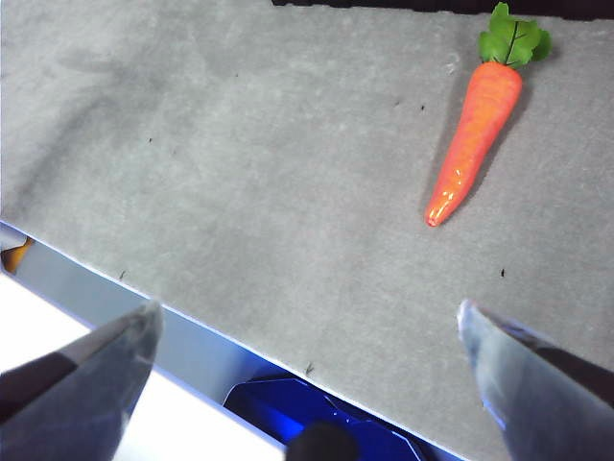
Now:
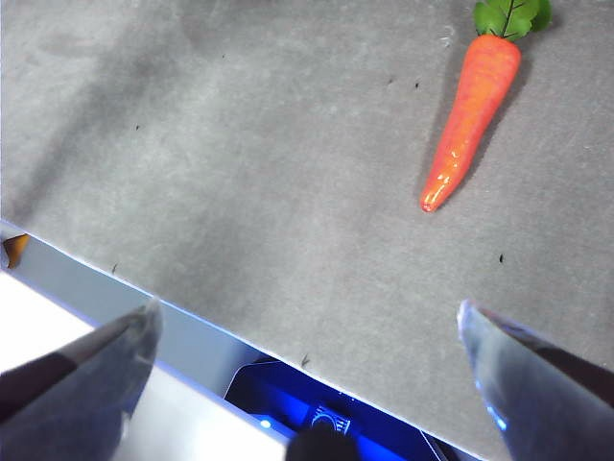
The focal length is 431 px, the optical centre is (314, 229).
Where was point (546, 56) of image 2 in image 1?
[546, 83]
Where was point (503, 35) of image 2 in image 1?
[505, 62]
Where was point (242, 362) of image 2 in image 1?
[237, 380]
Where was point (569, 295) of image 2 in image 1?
[568, 309]
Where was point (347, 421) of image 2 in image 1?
hidden
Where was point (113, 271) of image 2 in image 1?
[121, 278]
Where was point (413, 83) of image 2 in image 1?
[419, 105]
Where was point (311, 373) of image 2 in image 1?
[315, 381]
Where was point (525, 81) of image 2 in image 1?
[525, 106]
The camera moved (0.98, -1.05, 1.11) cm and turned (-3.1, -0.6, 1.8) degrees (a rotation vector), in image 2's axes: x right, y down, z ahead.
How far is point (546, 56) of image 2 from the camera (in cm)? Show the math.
In image 1: (546, 83)
Lens distortion: small
With the camera's turn undone = (546, 83) rotated by (3.1, 0.6, -1.8) degrees = (552, 48)
Shift in y = 48 − 56 = -8 px, too small to triangulate
Depth ≈ 34.3 cm
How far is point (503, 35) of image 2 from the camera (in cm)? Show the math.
In image 1: (505, 62)
Lens distortion: small
With the camera's turn undone = (505, 62) rotated by (3.1, 0.6, -1.8) degrees = (509, 27)
Shift in y = 27 − 35 = -8 px, too small to triangulate
Depth ≈ 32.5 cm
